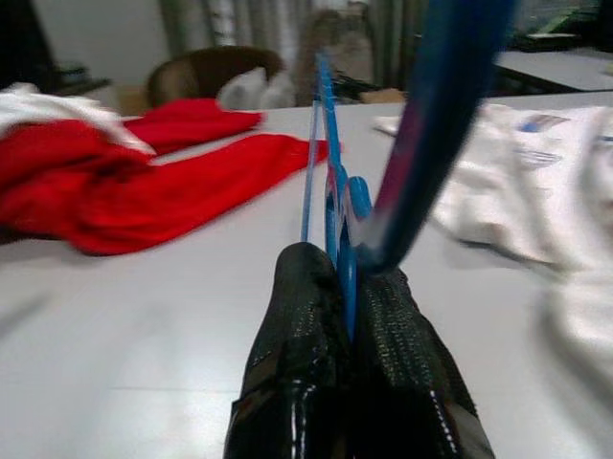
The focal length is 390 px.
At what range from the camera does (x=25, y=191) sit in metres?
0.319

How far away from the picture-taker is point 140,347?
23.3 centimetres

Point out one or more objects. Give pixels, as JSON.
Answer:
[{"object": "blue wire hanger", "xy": [329, 182]}]

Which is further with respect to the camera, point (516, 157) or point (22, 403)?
point (516, 157)

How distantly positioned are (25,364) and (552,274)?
332 mm

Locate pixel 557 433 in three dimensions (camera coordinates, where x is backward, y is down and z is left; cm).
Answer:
(-17.0, 9.1, -11.0)

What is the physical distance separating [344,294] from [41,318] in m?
0.266

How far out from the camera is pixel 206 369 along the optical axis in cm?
21.6

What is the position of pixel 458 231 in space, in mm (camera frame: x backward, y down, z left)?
(-312, 6, -122)

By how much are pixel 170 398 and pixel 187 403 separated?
0.034 feet

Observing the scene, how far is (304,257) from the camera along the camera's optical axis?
0.082m

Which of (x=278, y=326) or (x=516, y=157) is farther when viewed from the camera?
(x=516, y=157)

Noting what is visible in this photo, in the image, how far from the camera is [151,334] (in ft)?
0.793

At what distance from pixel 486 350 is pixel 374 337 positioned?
0.592 feet

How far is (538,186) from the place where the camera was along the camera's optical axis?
30.4 centimetres

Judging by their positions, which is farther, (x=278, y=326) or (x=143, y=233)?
(x=143, y=233)

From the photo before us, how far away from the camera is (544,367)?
0.651 ft

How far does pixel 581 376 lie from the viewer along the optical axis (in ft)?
0.619
